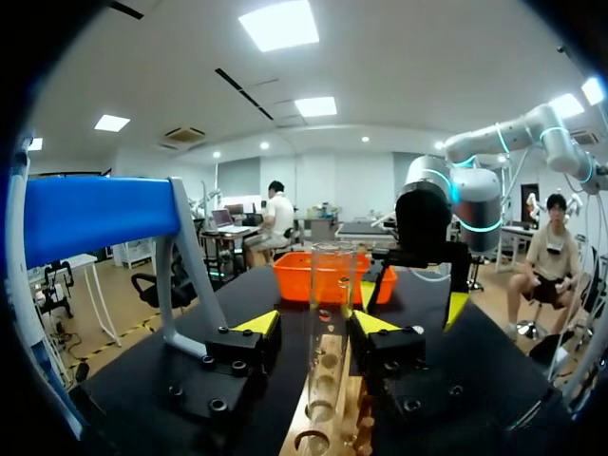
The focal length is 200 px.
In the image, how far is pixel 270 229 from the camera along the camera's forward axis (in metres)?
2.453

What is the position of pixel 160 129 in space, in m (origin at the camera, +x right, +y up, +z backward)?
(-2.807, 1.974, -2.464)

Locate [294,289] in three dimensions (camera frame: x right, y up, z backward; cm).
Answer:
(-4.8, -12.2, -46.7)

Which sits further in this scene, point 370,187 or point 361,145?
point 370,187

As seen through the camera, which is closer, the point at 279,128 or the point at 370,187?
the point at 279,128

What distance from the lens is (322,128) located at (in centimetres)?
354.6

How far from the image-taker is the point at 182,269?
1116 millimetres

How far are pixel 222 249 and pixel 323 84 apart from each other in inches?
110.12

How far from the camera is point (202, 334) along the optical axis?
0.307m

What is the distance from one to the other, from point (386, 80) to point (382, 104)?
2.426 feet

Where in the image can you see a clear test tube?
(331, 294)

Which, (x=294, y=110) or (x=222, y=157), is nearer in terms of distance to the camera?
(x=294, y=110)

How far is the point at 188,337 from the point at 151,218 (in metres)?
0.248

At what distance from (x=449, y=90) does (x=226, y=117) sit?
3513 millimetres

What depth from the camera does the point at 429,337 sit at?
0.293 m

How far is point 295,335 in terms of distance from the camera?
334mm

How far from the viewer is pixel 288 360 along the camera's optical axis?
0.874 ft

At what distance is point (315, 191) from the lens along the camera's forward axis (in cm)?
522.5
